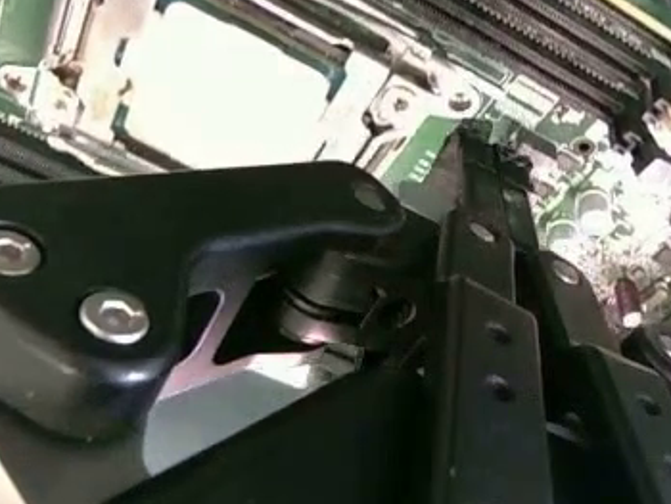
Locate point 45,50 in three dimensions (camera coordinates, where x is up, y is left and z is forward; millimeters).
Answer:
(46, 66, 179)

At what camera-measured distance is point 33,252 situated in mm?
78

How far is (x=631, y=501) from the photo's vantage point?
0.075 metres

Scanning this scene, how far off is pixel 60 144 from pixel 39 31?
1.23 inches

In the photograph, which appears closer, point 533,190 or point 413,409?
point 413,409

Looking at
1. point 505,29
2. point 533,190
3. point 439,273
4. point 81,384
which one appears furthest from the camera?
point 533,190

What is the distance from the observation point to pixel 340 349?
113mm

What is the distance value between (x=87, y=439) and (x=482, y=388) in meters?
0.039

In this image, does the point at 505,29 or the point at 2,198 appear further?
the point at 505,29

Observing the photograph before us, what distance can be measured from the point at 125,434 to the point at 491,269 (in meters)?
0.056

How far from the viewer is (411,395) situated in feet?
0.281

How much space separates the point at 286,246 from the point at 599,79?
9.6 cm

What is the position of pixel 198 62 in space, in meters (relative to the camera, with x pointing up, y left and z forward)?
(0.042, 0.030, 0.170)

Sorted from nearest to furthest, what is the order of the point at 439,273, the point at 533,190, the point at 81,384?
the point at 81,384 → the point at 439,273 → the point at 533,190

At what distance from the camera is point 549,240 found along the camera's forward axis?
0.192m

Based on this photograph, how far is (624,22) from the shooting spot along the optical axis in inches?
5.83

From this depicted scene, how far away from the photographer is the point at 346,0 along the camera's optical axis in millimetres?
159

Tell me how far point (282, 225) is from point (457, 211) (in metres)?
0.035

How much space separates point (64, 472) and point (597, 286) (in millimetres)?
168

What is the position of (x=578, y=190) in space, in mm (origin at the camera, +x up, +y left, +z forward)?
(15, -61, 185)

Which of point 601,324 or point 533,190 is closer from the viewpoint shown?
point 601,324

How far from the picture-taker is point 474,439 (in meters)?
0.072

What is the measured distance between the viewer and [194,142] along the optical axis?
187 millimetres
